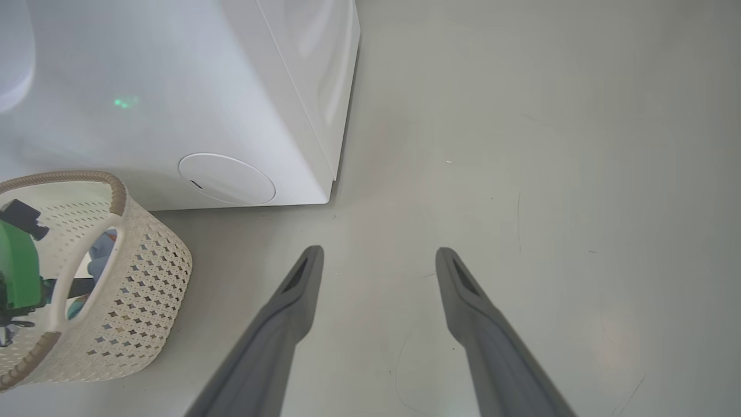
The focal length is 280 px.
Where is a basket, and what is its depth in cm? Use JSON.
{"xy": [99, 346], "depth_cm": 25.1}
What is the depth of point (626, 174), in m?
0.33
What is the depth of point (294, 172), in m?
0.31
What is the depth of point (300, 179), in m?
0.32
